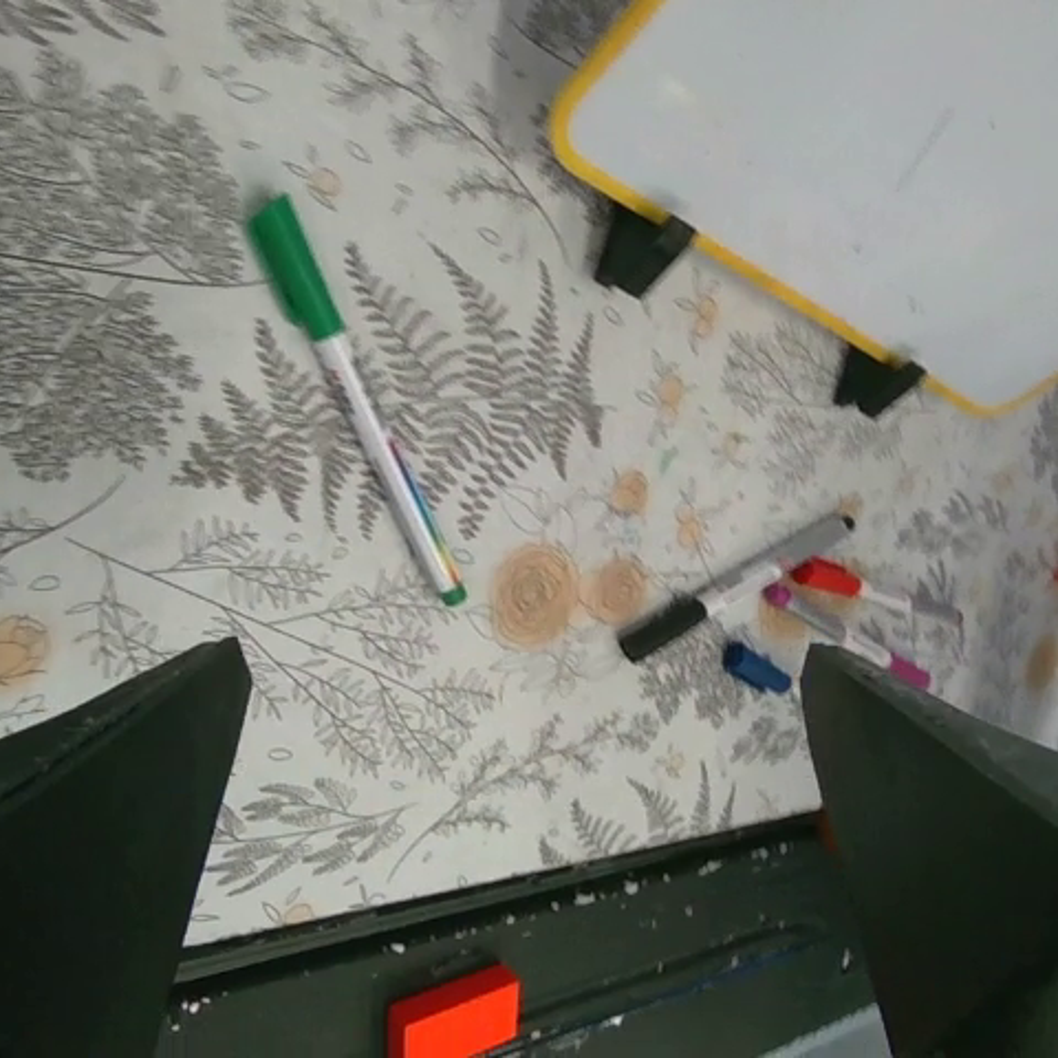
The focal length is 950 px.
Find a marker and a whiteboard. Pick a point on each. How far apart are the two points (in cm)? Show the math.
Marker: pixel (298, 285), depth ≈ 27.3 cm
Whiteboard: pixel (979, 170), depth ≈ 33.0 cm
Offset in the image plane ≈ 23.1 cm
Depth offset = 33.0 - 27.3 = 5.7 cm
Straight-line distance = √(offset in the image plane² + depth offset²) = √(23.1² + 5.7²) = 23.8 cm
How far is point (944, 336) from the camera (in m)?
0.407
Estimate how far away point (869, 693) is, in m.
0.117
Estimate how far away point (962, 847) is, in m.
0.091
